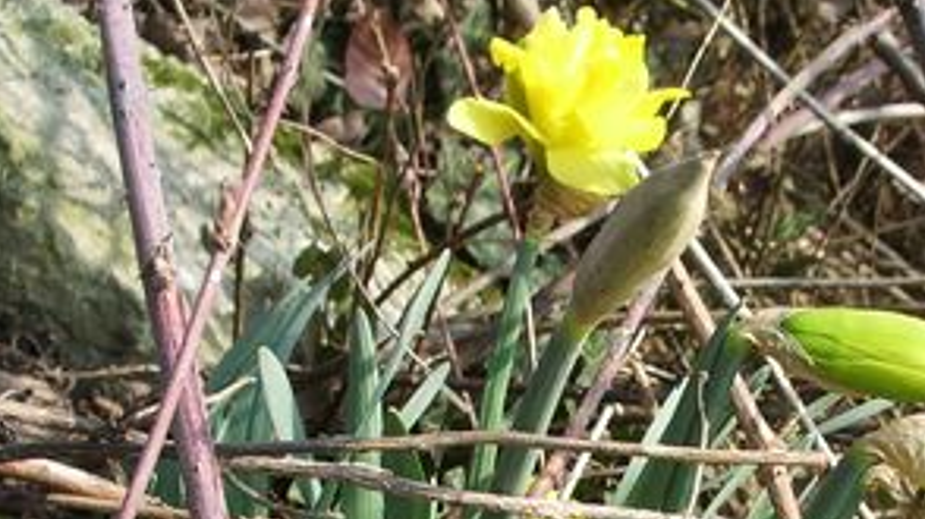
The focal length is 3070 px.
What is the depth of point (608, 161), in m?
0.796
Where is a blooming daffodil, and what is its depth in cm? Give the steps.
Location: (574, 102)
Edges: (457, 102), (665, 127)
Apparent span = sqrt((665 - 457)**2 + (127 - 102)**2) = 209 px
Physical span ~ 5.4 cm
Distance from the camera = focal length * physical span / apparent span = 3070 * 5.4 / 209 = 79.3 cm
